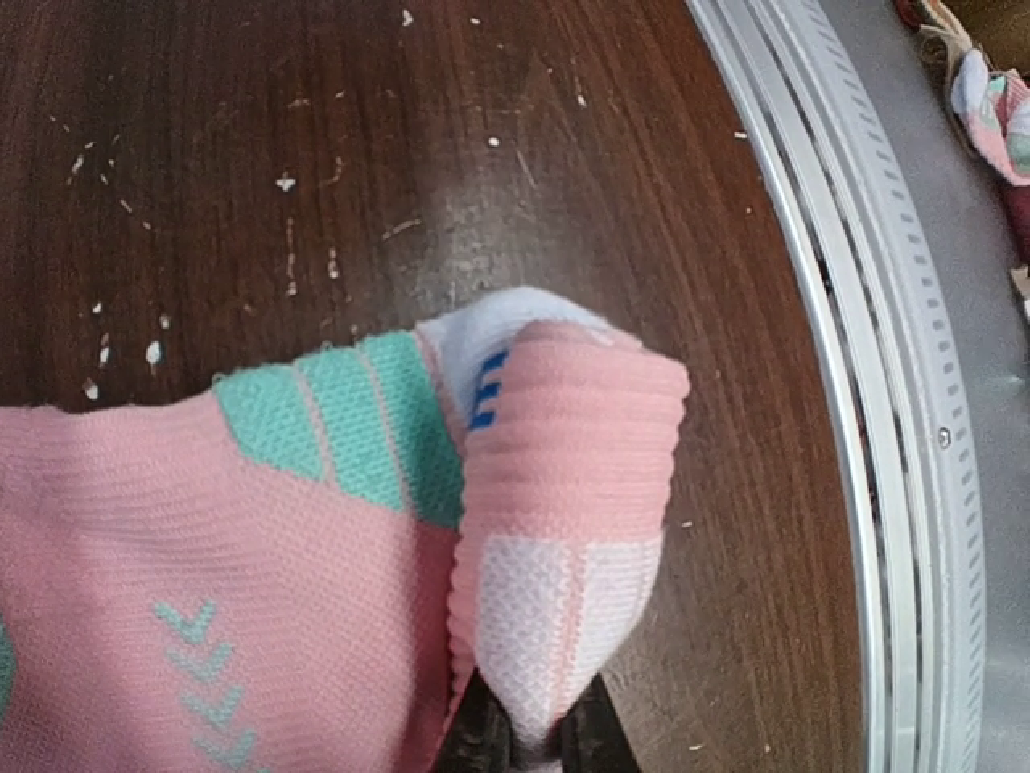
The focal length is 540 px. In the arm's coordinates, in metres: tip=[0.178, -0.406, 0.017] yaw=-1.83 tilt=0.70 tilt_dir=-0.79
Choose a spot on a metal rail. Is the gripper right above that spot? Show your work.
Metal rail: at (837, 403)
Spot straight below the gripper: (505, 660)
Offset right in the picture: about 0.124 m
Offset up in the picture: about 0.064 m
Picture right, in the arm's axes = (cos(yaw), sin(yaw)) = (cos(-1.83), sin(-1.83)) = (-0.256, -0.967)
Picture up, in the arm's axes = (-sin(yaw), cos(yaw)) = (0.967, -0.256)
Move = offset right * picture right + offset up * picture up = 0.124 * (-0.256, -0.967) + 0.064 * (0.967, -0.256) = (0.030, -0.136) m
Goal = tip + move = (0.178, -0.406) + (0.030, -0.136) = (0.208, -0.542) m
Distance to move = sqrt(0.030^2 + (-0.136)^2) = 0.139 m
Lined up (within 0.02 m)? 0.139 >= 0.02, so no
